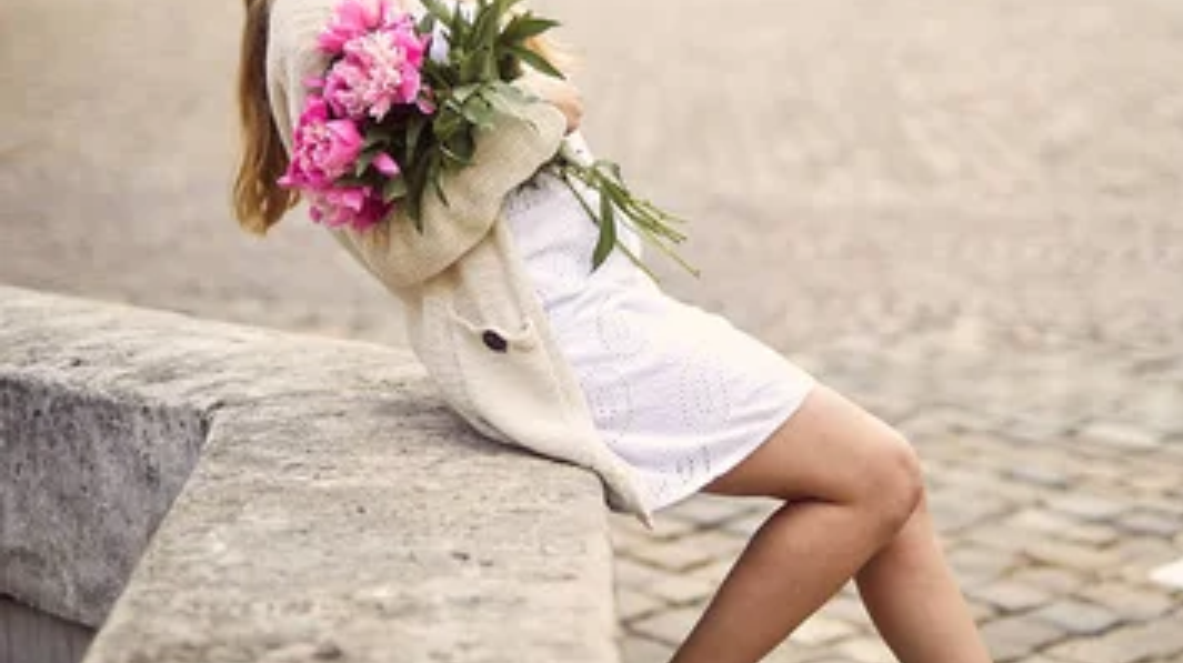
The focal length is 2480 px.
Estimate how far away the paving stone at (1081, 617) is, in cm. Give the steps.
Edges: (1034, 615), (1118, 624)
Real size ≈ 16.4 cm
Size in the image = √((1118 − 1034)² + (624 − 615)²) = 84 px
Distance = focal length × real size ÷ size in the image = 2480 × 16.4 ÷ 84 = 484.2 cm
